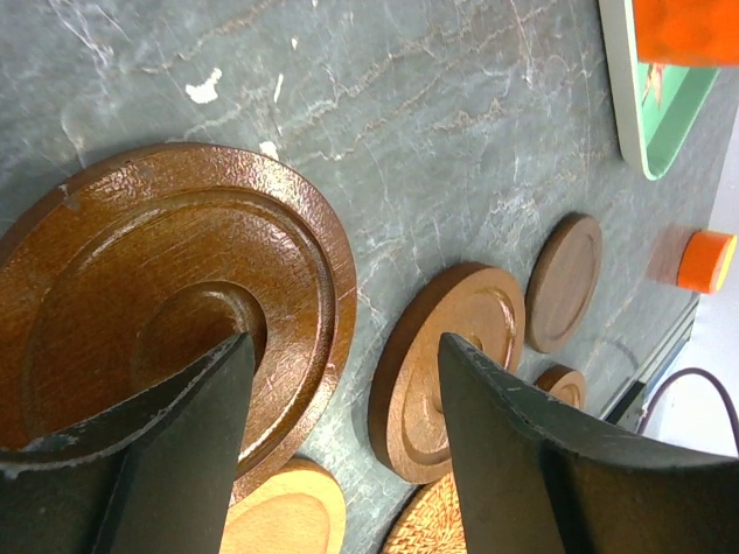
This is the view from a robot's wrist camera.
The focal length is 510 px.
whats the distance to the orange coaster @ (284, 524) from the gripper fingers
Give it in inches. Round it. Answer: 3
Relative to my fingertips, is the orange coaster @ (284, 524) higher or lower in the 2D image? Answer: lower
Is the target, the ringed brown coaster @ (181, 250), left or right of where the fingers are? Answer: left
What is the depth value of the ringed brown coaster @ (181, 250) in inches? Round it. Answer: 5
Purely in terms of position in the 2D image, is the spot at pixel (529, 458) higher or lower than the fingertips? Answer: lower
